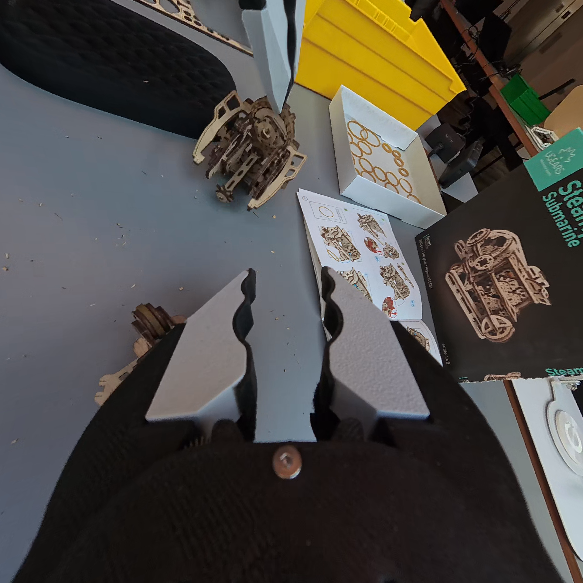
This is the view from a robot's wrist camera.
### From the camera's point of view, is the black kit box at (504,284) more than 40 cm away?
no

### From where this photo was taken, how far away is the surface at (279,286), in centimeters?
21.6 cm

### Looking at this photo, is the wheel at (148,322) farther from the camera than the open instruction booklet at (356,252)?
no

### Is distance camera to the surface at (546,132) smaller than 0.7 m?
no

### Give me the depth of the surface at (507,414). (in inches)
11.6 in

